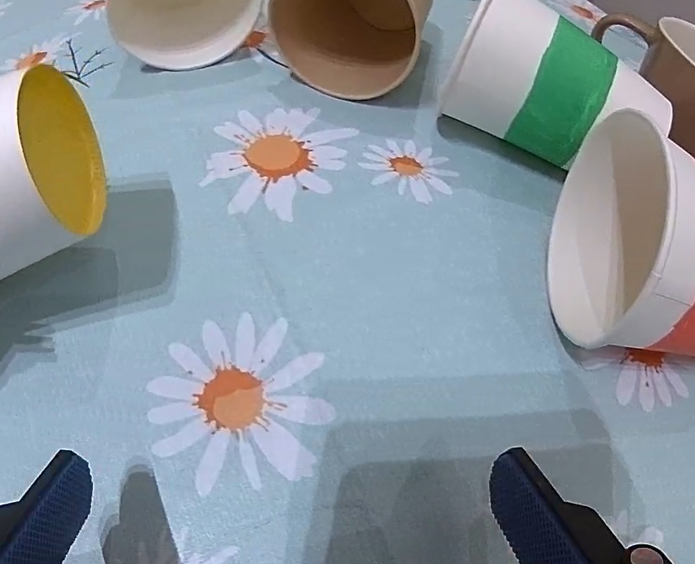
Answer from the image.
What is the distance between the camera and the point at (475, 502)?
approximately 12.9 centimetres

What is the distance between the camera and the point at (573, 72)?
approximately 16.5 centimetres

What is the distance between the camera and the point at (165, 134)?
approximately 20.1 centimetres

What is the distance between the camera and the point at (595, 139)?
approximately 16.0 centimetres

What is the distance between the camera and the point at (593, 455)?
approximately 14.0 centimetres

